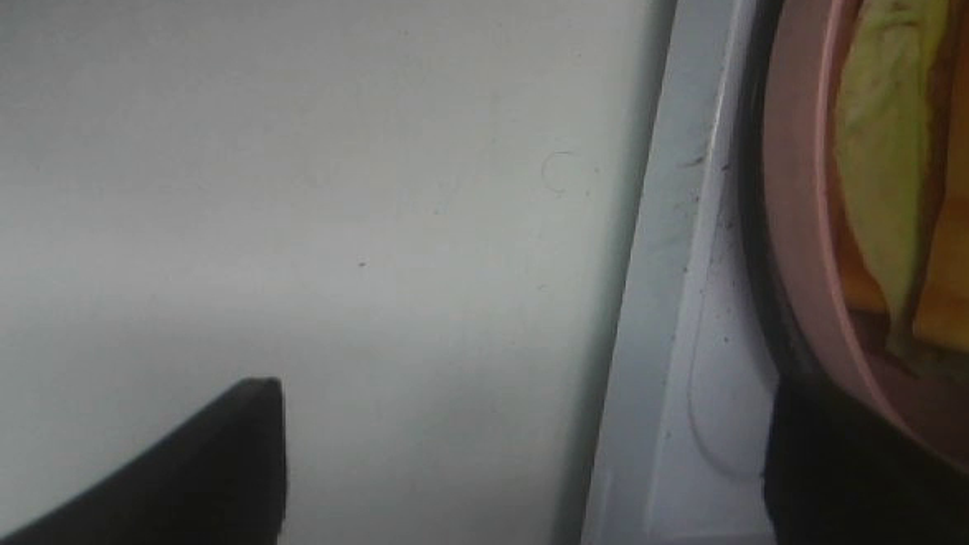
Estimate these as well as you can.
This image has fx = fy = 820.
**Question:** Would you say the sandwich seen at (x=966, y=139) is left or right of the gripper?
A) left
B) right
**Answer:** B

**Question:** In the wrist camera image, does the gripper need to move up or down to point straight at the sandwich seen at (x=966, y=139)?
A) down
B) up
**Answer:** B

